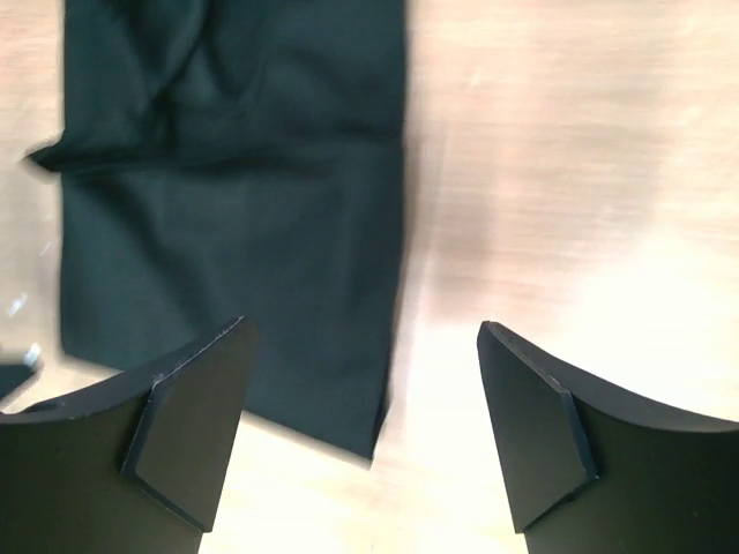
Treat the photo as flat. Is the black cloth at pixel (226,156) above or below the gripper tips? Above
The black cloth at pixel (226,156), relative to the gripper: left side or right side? Left
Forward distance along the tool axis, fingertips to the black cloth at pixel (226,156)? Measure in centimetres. Around 15.1 centimeters
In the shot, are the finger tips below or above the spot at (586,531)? Above
